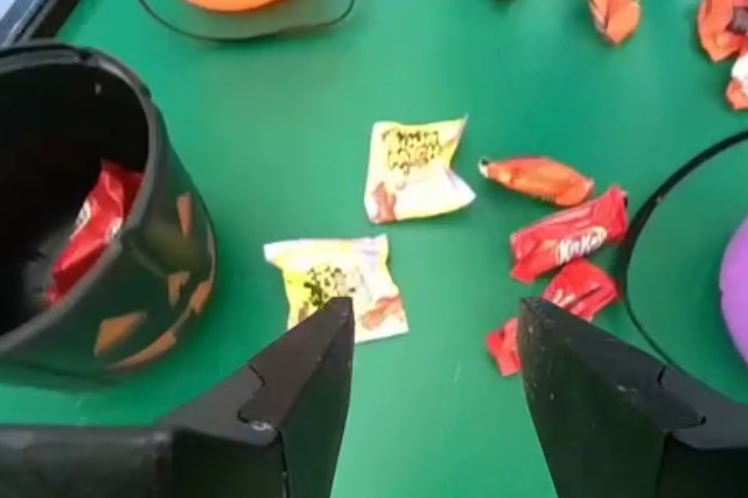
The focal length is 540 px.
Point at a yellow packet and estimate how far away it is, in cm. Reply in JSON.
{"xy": [333, 267], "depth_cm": 33.0}
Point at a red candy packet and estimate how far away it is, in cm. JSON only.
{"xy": [109, 200], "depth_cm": 33.2}
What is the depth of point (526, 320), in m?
0.098
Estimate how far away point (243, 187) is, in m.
0.388
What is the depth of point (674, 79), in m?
0.394
